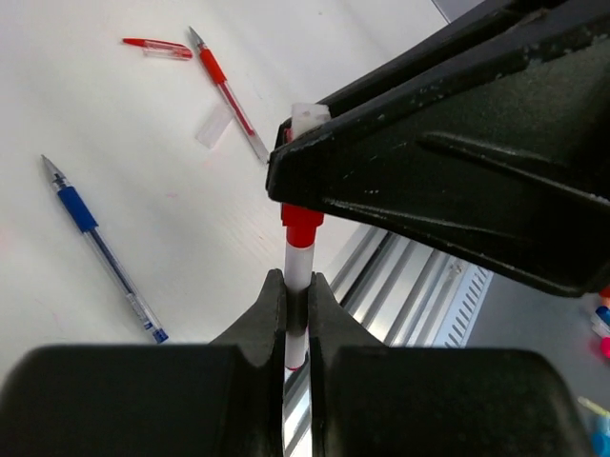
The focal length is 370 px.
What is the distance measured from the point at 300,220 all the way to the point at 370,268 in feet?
0.86

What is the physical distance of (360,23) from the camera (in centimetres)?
44.6

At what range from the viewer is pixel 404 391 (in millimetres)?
32

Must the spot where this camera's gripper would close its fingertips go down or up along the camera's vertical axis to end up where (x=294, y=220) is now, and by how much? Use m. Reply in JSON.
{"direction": "up", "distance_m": 0.023}

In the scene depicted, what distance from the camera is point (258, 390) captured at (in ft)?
0.15

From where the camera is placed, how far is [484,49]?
0.249 feet

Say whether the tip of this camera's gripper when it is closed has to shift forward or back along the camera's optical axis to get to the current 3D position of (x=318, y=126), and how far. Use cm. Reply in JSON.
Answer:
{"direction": "back", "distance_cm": 5.9}

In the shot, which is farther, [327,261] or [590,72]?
[327,261]

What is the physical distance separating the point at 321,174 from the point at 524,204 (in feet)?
0.16

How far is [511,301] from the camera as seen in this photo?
0.45m

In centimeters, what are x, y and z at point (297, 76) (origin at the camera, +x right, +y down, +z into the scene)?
(-0.9, -15.4, 36.6)

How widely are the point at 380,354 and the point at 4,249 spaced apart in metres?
0.25

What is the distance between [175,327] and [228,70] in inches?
8.61

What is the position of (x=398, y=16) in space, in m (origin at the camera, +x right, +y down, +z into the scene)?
(0.125, -0.291, 0.496)

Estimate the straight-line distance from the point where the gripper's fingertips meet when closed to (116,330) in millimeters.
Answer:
144

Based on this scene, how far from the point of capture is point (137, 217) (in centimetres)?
25.1

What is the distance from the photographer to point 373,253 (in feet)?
1.18

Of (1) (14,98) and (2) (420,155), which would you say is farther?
(1) (14,98)

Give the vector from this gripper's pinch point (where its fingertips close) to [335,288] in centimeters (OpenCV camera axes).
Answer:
(2.8, 3.0, 17.5)

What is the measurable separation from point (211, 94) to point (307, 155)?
0.26 meters

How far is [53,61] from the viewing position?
0.25 meters

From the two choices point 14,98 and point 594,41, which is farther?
point 14,98

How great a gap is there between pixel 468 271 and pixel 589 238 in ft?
1.17

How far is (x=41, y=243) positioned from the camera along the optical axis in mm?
218

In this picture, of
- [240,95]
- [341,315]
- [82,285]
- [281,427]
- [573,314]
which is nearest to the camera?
[281,427]

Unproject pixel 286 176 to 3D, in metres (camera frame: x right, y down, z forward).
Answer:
(-0.005, -0.013, 0.088)

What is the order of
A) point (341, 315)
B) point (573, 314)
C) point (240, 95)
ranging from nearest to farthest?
1. point (341, 315)
2. point (240, 95)
3. point (573, 314)
